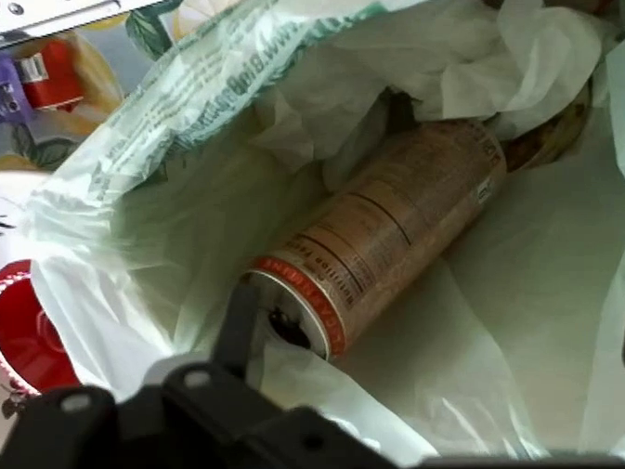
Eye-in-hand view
In the real scene, the spot at column 572, row 14 and the spot at column 556, row 98 are separated by 0.041 metres, point to point.
Relative to the camera, the spot at column 572, row 14 sits at a depth of 0.326 metres.
The estimated depth of the spot at column 556, row 98 from the camera is 0.344 metres.
The camera's distance to the spot at column 279, row 175 comes out to 0.373 metres.
distance from the spot at column 590, row 267 to the spot at column 328, row 280 is roughly 0.123 metres
